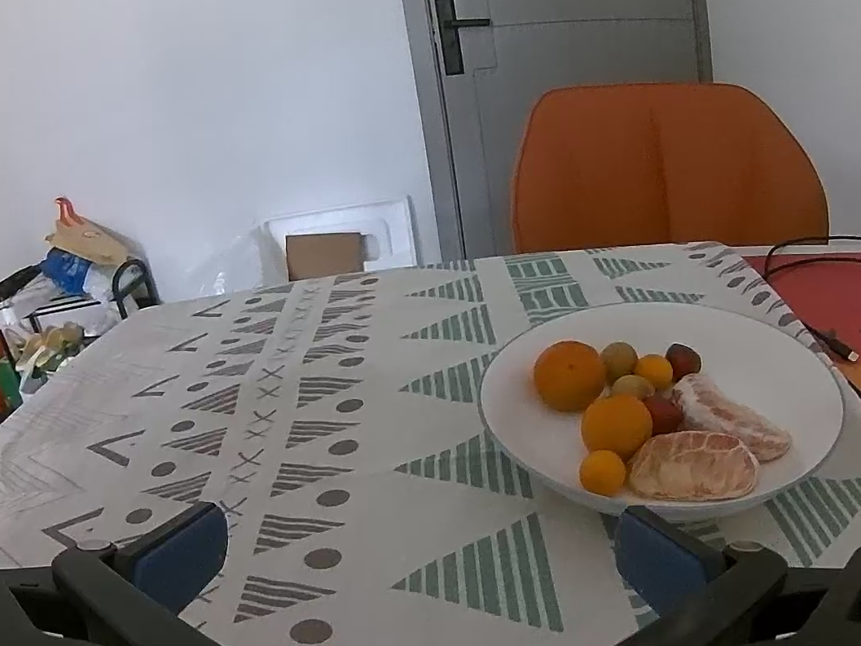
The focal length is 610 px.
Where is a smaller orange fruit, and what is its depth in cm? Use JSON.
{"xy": [601, 470], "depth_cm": 28.3}
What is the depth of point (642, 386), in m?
0.335
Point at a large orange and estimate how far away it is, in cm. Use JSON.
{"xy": [569, 374], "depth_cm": 34.8}
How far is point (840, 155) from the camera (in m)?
0.968
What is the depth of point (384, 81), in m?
1.639
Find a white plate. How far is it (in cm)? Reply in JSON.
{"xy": [759, 366], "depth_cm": 33.6}
